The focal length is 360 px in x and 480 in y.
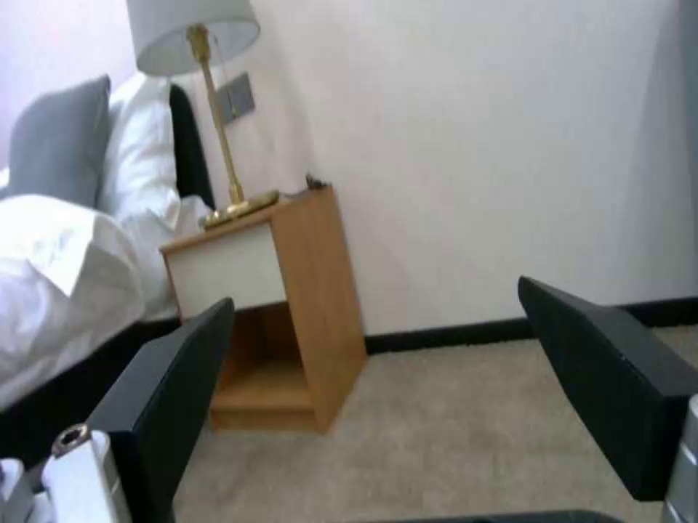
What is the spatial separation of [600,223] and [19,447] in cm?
131.5

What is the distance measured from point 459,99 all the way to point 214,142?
2.699ft

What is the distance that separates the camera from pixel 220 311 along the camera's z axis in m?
0.118

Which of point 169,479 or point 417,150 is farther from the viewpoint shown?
point 417,150

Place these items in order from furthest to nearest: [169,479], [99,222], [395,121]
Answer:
[395,121]
[99,222]
[169,479]

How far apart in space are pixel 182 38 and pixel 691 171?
119.9 cm

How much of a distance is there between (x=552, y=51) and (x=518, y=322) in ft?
1.635

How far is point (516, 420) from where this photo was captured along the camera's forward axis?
28.66 inches

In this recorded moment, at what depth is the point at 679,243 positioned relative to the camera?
0.777 metres

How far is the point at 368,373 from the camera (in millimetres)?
1059

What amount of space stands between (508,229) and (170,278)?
0.898 m

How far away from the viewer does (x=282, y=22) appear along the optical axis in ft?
3.431

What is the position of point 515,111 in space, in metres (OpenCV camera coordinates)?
(0.398, -0.261, 0.850)

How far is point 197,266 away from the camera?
3.031ft

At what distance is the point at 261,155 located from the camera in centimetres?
117.5

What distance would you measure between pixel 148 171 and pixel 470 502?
1.106m

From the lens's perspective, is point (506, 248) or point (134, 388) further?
point (506, 248)

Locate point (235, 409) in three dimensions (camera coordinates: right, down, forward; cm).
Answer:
(-31.6, 32.0, 100.7)

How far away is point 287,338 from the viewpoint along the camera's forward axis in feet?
4.058

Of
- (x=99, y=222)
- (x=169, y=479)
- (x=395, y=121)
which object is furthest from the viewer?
(x=395, y=121)

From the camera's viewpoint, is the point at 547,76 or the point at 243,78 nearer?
the point at 547,76

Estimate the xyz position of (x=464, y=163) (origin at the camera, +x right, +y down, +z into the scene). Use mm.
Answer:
(300, -182, 924)

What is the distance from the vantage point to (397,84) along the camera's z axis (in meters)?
0.952
